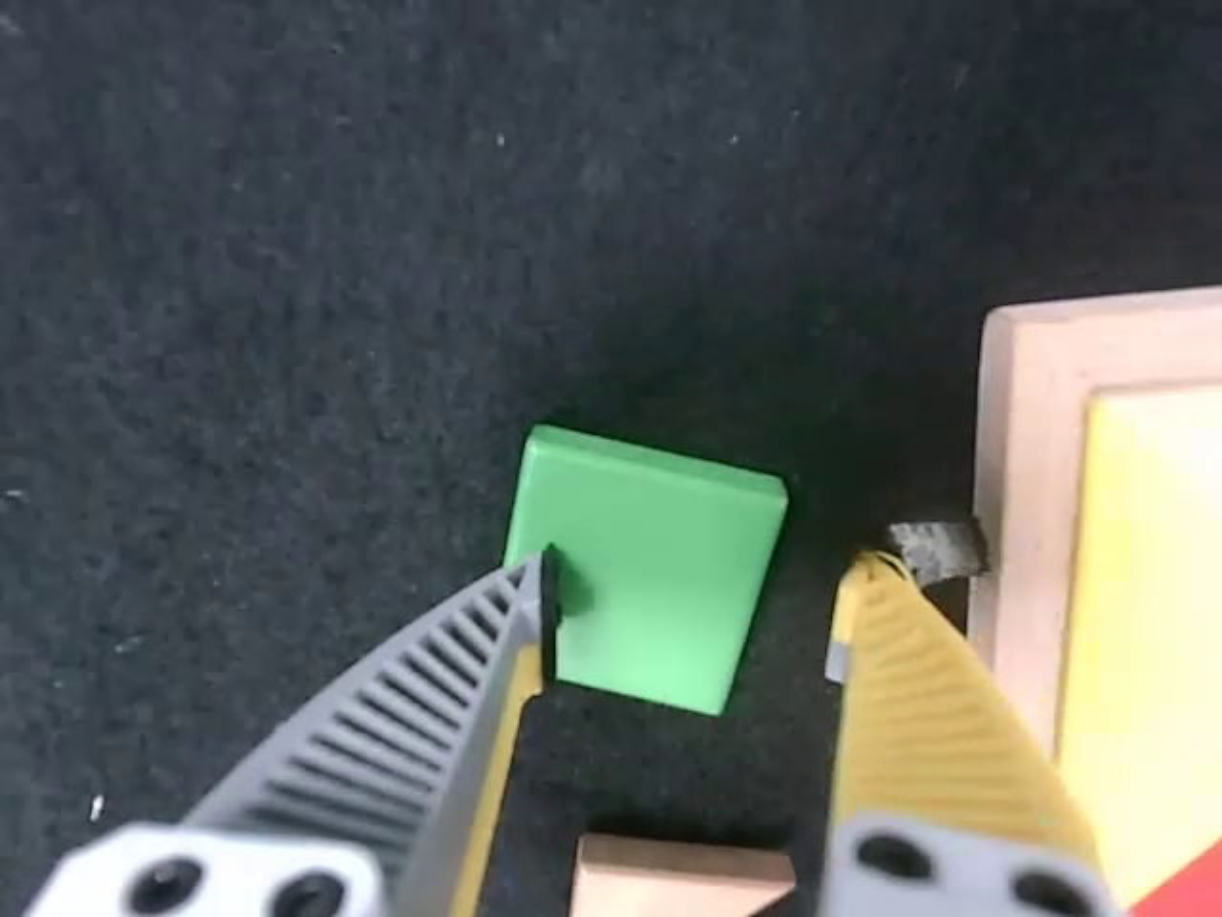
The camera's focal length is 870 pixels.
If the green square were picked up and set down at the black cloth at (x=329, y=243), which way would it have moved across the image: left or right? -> left
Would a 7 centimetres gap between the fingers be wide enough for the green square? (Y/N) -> Y
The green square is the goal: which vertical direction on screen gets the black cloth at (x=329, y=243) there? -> down
